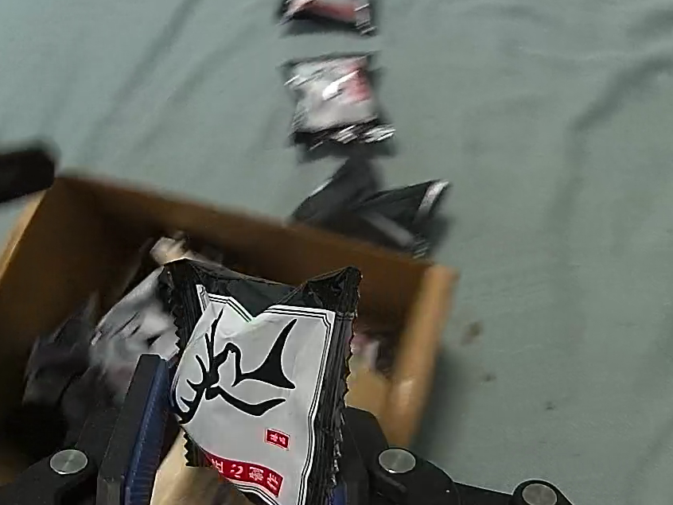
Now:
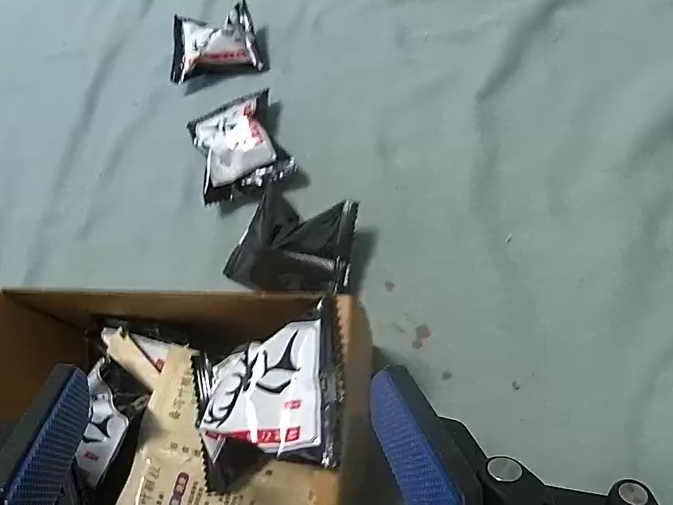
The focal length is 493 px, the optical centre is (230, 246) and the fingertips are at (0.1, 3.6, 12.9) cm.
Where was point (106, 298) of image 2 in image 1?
[176, 209]
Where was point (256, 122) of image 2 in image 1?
[363, 79]
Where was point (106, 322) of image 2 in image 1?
[165, 233]
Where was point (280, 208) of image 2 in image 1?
[365, 171]
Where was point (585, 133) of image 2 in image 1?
[656, 192]
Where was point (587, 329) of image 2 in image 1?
[620, 372]
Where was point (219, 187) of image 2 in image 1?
[307, 132]
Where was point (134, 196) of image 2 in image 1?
[209, 121]
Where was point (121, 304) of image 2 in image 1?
[187, 219]
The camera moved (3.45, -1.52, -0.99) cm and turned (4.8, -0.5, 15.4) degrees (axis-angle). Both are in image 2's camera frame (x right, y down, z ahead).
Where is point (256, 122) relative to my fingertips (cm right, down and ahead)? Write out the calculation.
Same point in image 1: (363, 79)
Lens distortion: noticeable, but triangulation still works here
With the camera's turn undone = (363, 79) rotated by (-4.8, 0.5, -15.4) degrees = (321, 94)
Parallax in x = 321 - 256 = 65 px
Pixels from centre = 321 - 230 = 91 px
Depth = (focal length × move right - pixels from centre × move ahead) / parallax = (493 × 3.45 - 91 × (-0.99)) / 65 = (1700.85 - (-90.09)) / 65 = 1790.94 / 65 = 27.6 cm
Right of the camera ≈ 1.5 cm
Down from the camera ≈ -7.1 cm
From the fingertips = (right, down, depth) - fingertips = (1.5, -7.1, 27.6) - (0.1, 3.6, 12.9) = (1.4, -10.7, 14.7) cm
Between the fingers? no
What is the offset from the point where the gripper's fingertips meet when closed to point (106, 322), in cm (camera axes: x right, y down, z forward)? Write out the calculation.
Same point in image 1: (165, 233)
Lens distortion: small
With the camera's turn undone = (165, 233) rotated by (-4.8, 0.5, -15.4) degrees = (174, 291)
Parallax in x = 174 - 106 = 68 px
Pixels from centre = 174 - 230 = -56 px
Depth = (focal length × move right - pixels from centre × move ahead) / parallax = (493 × 3.45 - (-56) × (-0.99)) / 68 = (1700.85 - 55.44) / 68 = 1645.41 / 68 = 24.2 cm
Right of the camera ≈ -6.3 cm
Down from the camera ≈ 3.8 cm
From the fingertips = (right, down, depth) - fingertips = (-6.3, 3.8, 24.2) - (0.1, 3.6, 12.9) = (-6.4, 0.2, 11.3) cm
Between the fingers? no
